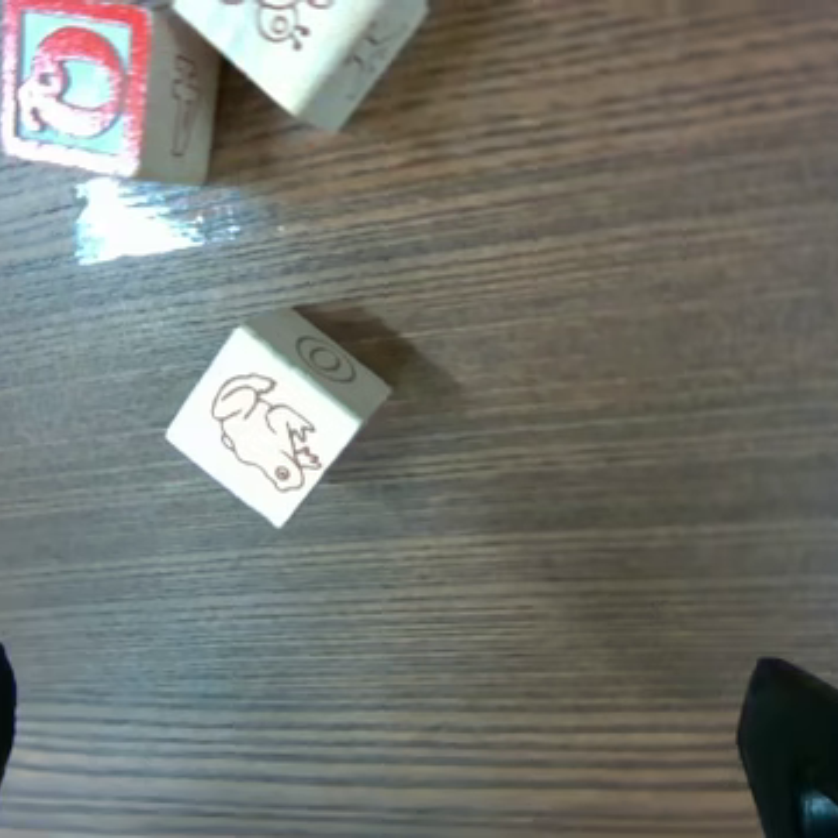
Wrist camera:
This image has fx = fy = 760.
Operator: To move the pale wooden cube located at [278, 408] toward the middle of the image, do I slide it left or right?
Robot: Right.
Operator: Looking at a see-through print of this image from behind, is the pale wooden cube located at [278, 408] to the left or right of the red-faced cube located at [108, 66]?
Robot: Left.
